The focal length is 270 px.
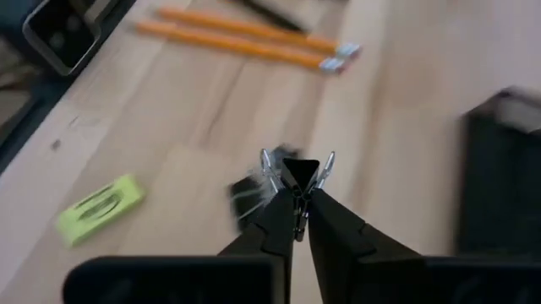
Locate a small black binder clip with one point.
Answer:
(297,171)

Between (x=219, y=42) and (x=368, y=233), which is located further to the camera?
(x=219, y=42)

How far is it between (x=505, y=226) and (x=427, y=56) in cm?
15.8

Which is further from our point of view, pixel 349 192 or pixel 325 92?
pixel 325 92

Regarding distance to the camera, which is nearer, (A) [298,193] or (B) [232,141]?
(A) [298,193]

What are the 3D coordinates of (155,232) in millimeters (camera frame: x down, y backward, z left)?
(49, -169, 72)

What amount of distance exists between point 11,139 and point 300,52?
0.725 ft

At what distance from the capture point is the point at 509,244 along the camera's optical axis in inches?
7.34

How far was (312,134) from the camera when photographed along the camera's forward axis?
20.8cm

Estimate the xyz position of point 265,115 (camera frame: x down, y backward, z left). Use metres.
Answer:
(-0.029, -0.210, 0.004)

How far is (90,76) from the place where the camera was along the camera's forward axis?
0.674ft

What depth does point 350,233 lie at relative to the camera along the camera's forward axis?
0.220 feet

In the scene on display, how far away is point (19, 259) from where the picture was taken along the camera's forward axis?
0.15m

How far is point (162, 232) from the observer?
17.0cm

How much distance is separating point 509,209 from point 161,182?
0.25m

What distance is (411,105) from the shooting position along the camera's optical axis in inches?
9.07

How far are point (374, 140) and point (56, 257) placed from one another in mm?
224

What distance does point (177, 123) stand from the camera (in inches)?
7.84
